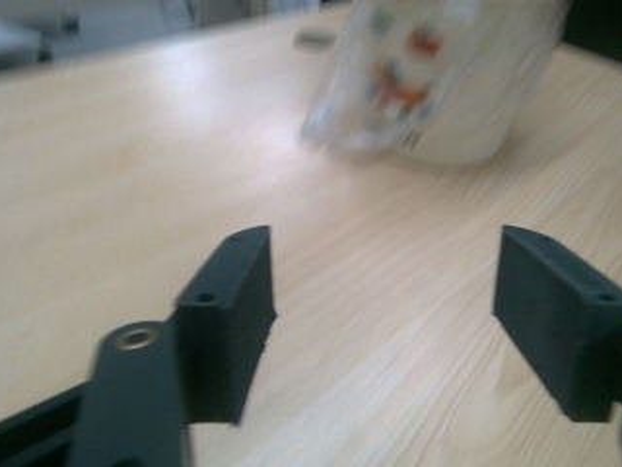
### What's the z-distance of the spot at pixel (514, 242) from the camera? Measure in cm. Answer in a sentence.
In this image, the depth of the spot at pixel (514, 242) is roughly 9.2 centimetres.

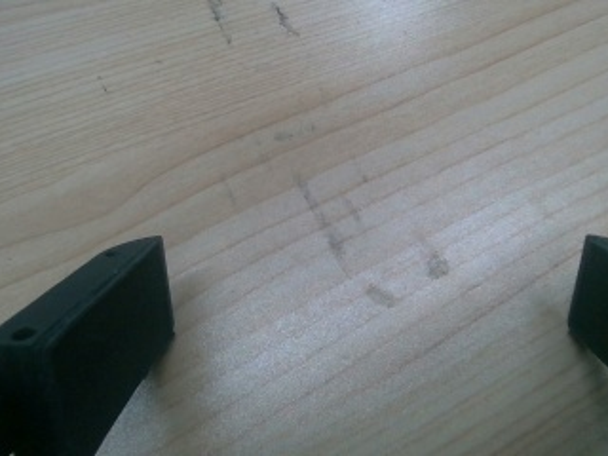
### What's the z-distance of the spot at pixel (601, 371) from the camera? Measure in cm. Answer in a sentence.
In this image, the depth of the spot at pixel (601, 371) is roughly 9.4 centimetres.

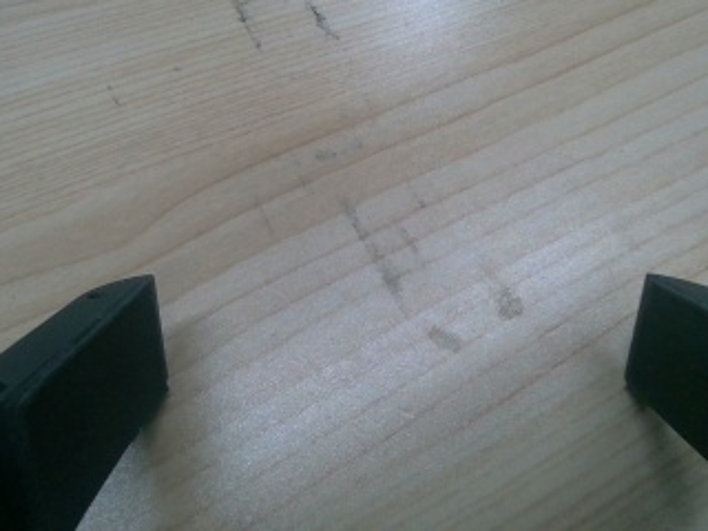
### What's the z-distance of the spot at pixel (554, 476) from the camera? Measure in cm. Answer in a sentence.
In this image, the depth of the spot at pixel (554, 476) is roughly 9.5 centimetres.

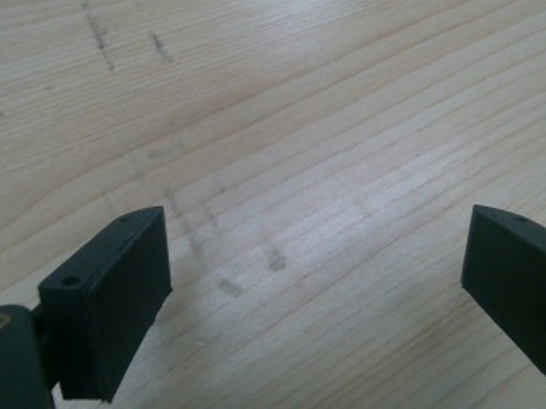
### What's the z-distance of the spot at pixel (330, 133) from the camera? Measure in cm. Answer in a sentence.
In this image, the depth of the spot at pixel (330, 133) is roughly 14.1 centimetres.

